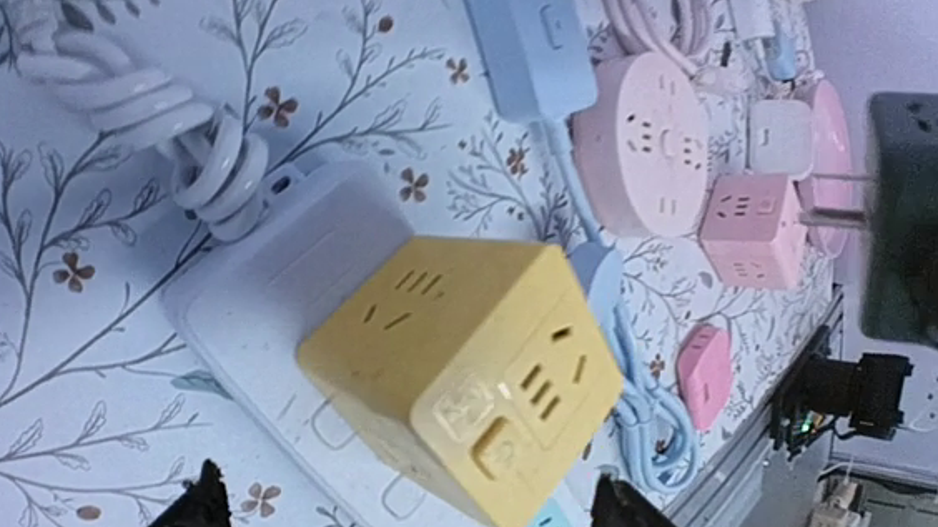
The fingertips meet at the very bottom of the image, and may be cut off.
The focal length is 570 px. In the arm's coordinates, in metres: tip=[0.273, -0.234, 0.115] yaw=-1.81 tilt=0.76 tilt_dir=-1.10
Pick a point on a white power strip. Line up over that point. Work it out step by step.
White power strip: at (253, 300)
Spot straight below the gripper: (261, 409)
Gap right in the picture ≈ -0.002 m
Gap up in the picture ≈ 0.033 m
Picture right, in the arm's axes = (cos(yaw), sin(yaw)) = (cos(-1.81), sin(-1.81)) = (-0.237, -0.972)
Picture up, in the arm's axes = (-sin(yaw), cos(yaw)) = (0.972, -0.237)
Move = gap right * picture right + gap up * picture up = -0.002 * (-0.237, -0.972) + 0.033 * (0.972, -0.237) = (0.033, -0.006) m
Goal = tip + move = (0.273, -0.234) + (0.033, -0.006) = (0.306, -0.240) m
Length of the move = sqrt(0.033^2 + (-0.006)^2) = 0.034 m
Already lined up (within 0.02 m)? 0.034 >= 0.02, so no
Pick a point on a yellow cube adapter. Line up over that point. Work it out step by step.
Yellow cube adapter: at (468, 364)
Spot straight below the gripper: (261, 409)
Gap right in the picture ≈ 0.027 m
Gap up in the picture ≈ 0.022 m
Picture right, in the arm's axes = (cos(yaw), sin(yaw)) = (cos(-1.81), sin(-1.81)) = (-0.237, -0.972)
Picture up, in the arm's axes = (-sin(yaw), cos(yaw)) = (0.972, -0.237)
Move = gap right * picture right + gap up * picture up = 0.027 * (-0.237, -0.972) + 0.022 * (0.972, -0.237) = (0.015, -0.031) m
Goal = tip + move = (0.273, -0.234) + (0.015, -0.031) = (0.288, -0.265) m
Length of the move = sqrt(0.015^2 + (-0.031)^2) = 0.034 m
Already lined up (within 0.02 m)? 0.034 >= 0.02, so no
